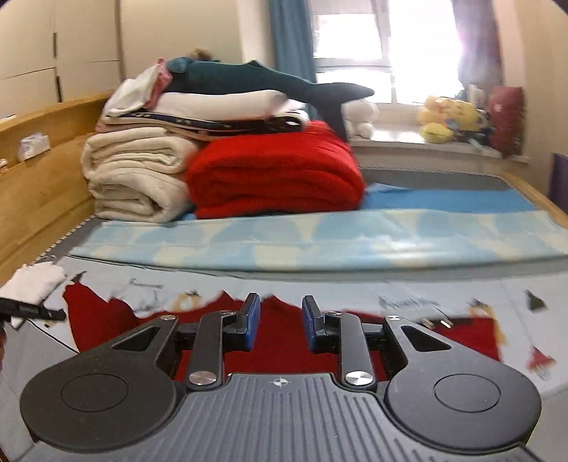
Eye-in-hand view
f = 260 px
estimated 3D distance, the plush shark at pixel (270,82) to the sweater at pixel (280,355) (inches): 34
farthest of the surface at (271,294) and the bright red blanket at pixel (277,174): bright red blanket at pixel (277,174)
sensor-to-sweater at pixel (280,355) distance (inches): 16
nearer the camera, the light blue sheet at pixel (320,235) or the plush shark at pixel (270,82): light blue sheet
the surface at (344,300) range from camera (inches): 20
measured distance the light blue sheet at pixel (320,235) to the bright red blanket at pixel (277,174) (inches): 9
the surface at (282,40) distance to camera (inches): 57
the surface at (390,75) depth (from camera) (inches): 63
